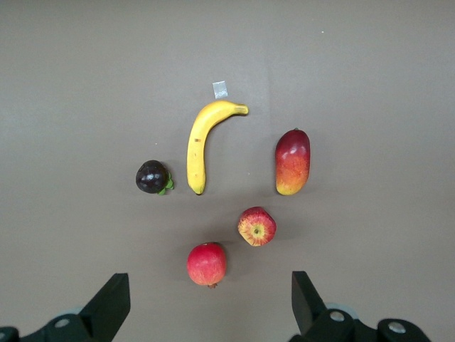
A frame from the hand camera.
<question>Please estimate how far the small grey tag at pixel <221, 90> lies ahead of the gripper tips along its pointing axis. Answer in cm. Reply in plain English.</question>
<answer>37.7 centimeters or so.</answer>
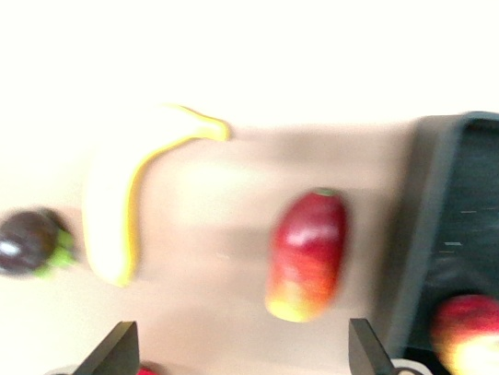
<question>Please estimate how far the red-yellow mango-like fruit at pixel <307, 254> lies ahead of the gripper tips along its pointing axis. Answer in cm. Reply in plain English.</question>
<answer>11.1 centimeters or so.</answer>
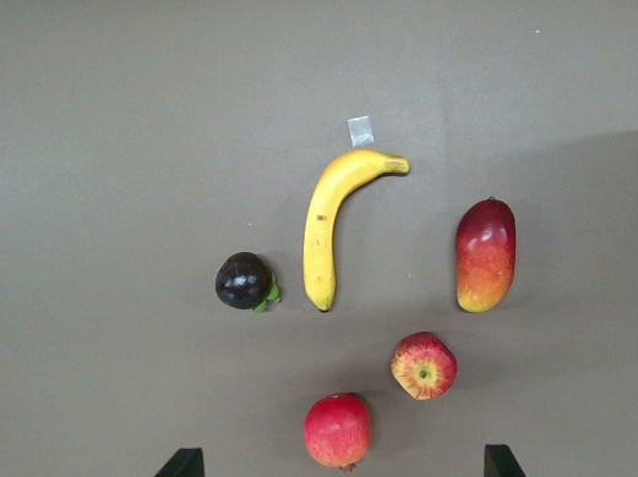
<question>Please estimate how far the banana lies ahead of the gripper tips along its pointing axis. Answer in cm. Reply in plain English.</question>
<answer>35.1 centimeters or so.</answer>
